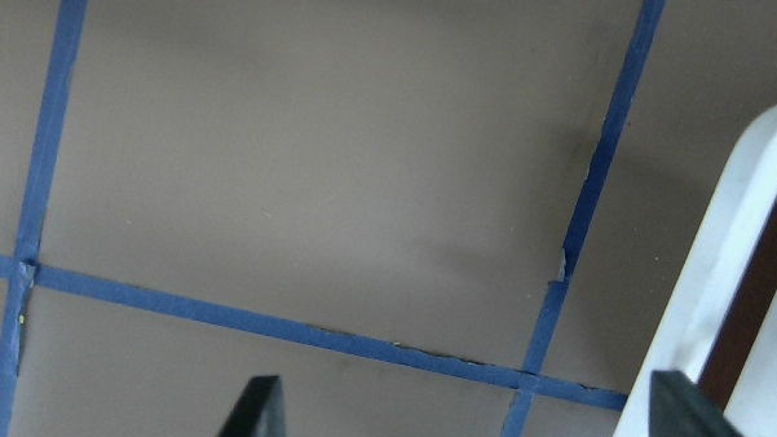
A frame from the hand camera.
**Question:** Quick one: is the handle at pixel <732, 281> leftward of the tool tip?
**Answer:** nope

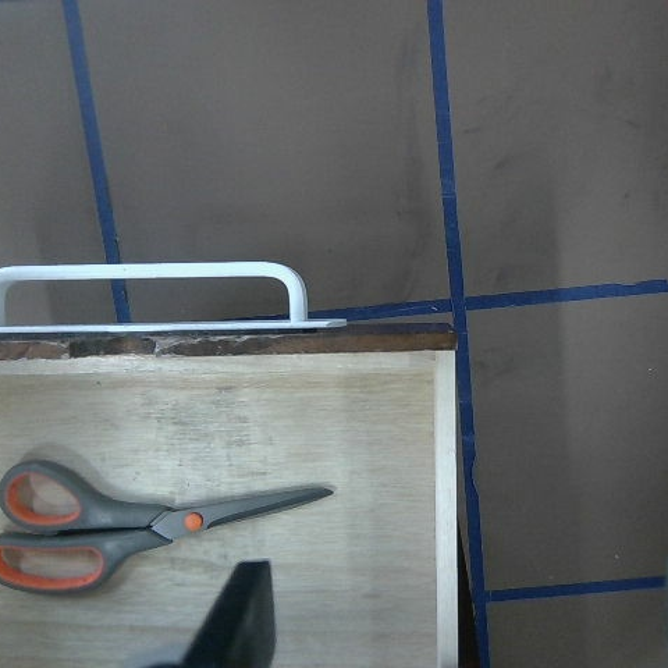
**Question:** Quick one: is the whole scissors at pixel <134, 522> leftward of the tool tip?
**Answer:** yep

